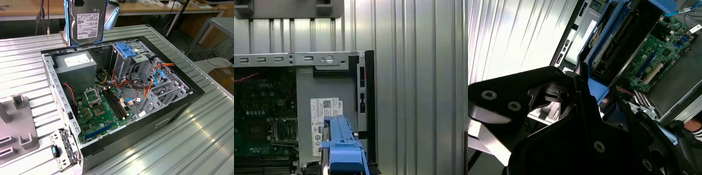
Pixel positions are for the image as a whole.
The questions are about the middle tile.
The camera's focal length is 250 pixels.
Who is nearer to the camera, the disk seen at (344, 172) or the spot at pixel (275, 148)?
The disk seen at (344, 172), by the look of it.
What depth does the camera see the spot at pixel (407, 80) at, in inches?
I'd say 20.0 inches.
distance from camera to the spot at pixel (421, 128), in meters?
Roughly 0.515 meters.
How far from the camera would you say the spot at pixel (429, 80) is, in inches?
20.2 inches or so.
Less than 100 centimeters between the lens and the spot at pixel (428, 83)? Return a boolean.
true
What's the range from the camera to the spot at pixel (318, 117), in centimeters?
Maybe 33.4 centimeters.
